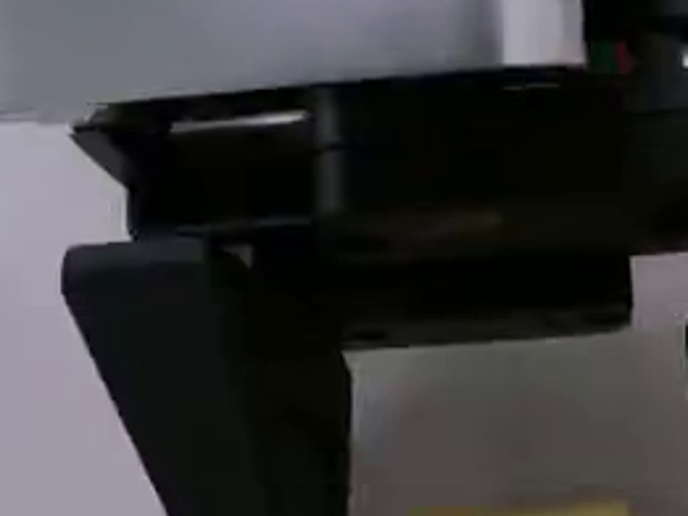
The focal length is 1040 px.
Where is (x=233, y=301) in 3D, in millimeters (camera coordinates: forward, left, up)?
(127, 13, -5)

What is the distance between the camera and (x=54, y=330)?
237 millimetres

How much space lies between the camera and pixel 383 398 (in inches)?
8.05

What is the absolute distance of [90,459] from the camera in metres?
0.207

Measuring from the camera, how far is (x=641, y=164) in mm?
116

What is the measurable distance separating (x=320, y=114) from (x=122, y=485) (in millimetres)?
103

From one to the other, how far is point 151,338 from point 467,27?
0.229ft

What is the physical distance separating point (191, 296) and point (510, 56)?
6.5cm

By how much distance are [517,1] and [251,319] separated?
0.072 metres

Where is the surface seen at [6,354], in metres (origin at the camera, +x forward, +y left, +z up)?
(0.234, 0.070, -0.021)

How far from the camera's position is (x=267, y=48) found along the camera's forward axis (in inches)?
2.78

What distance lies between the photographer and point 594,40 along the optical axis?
0.125m

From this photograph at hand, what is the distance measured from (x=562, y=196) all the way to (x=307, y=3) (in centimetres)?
5.7

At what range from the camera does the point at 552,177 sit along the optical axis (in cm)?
11.8

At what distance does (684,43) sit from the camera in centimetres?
12.4

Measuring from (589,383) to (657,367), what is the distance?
0.55 inches

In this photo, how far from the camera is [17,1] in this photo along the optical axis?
72 millimetres

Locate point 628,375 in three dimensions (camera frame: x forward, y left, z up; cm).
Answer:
(19.7, -5.6, -2.3)
